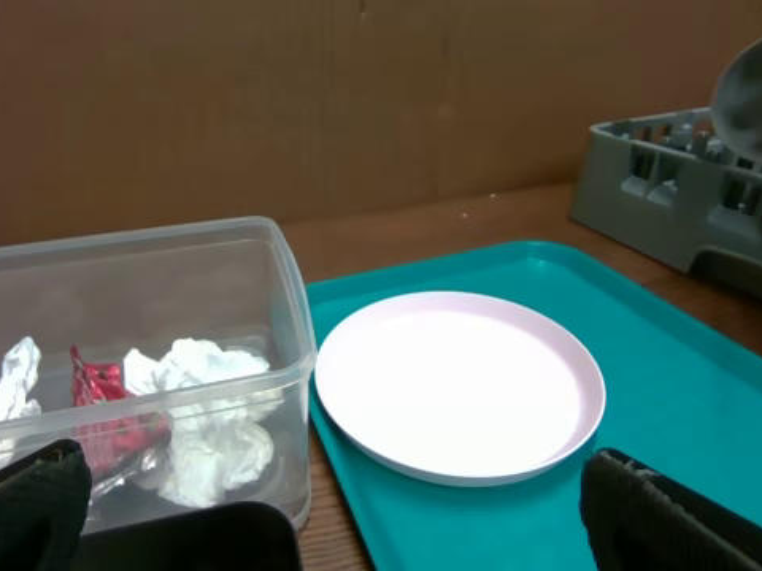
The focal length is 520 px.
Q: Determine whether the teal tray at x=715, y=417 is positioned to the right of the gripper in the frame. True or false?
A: True.
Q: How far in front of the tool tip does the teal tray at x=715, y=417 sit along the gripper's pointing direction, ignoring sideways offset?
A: About 0.185 meters, forward only.
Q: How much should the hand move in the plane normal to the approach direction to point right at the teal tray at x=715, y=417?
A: It's 0.240 meters right and 0.145 meters down.
